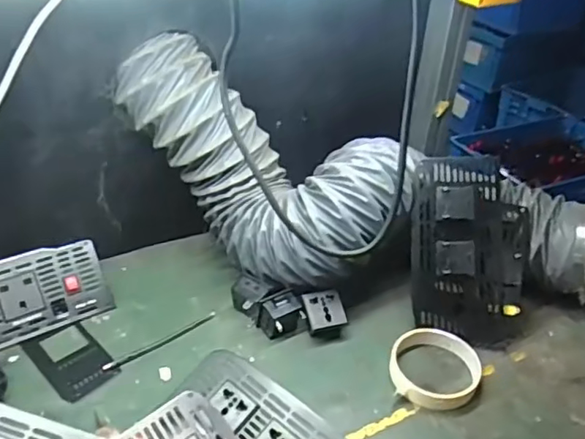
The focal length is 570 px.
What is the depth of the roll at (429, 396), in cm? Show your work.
Endpoints: (388, 369), (482, 369)
True span ≈ 9.0 cm
Span in the image = 482 − 388 = 94 px
Depth = focal length × true span ÷ span in the image = 570 × 9.0 ÷ 94 = 54.6 cm
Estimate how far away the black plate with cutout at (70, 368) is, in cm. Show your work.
Endpoints: (42, 335), (88, 393)
True span ≈ 7.1 cm
Span in the image = √((88 − 42)² + (393 − 335)²) = 74 px
Depth = focal length × true span ÷ span in the image = 570 × 7.1 ÷ 74 = 54.7 cm
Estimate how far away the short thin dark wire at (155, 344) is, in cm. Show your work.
Endpoints: (103, 371), (215, 315)
True span ≈ 12.5 cm
Span in the image = √((215 − 103)² + (371 − 315)²) = 125 px
Depth = focal length × true span ÷ span in the image = 570 × 12.5 ÷ 125 = 57.0 cm
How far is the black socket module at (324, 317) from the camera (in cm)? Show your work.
Endpoints: (321, 291), (332, 338)
True span ≈ 5.1 cm
Span in the image = √((332 − 321)² + (338 − 291)²) = 48 px
Depth = focal length × true span ÷ span in the image = 570 × 5.1 ÷ 48 = 60.6 cm
